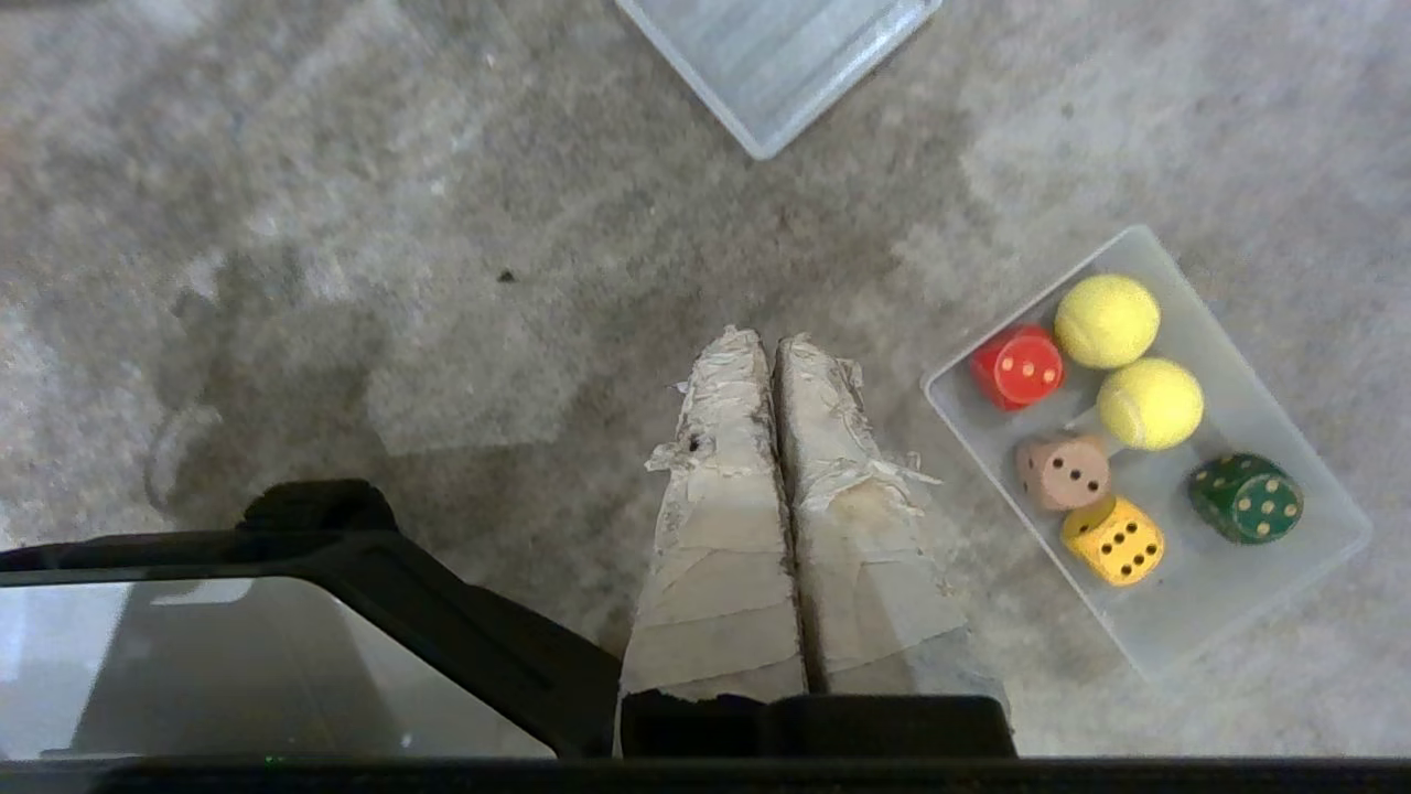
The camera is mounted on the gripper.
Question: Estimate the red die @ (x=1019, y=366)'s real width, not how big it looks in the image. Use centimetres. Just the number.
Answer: 5.5

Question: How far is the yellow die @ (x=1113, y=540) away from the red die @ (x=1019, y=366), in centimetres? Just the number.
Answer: 14.2

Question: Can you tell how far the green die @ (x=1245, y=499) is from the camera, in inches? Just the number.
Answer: 19.1

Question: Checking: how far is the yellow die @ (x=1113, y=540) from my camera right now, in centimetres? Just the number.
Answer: 49.6

